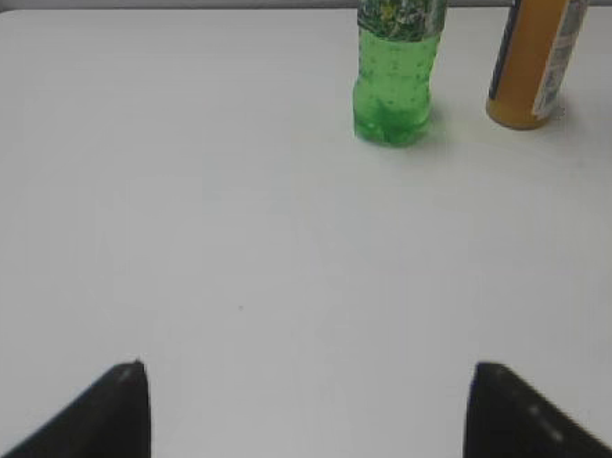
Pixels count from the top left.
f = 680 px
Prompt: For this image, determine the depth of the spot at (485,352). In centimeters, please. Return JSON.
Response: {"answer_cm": 41.5}

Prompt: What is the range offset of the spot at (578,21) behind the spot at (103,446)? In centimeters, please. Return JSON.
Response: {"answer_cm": 39.7}

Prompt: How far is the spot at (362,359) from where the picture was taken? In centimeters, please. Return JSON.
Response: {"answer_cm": 41.0}

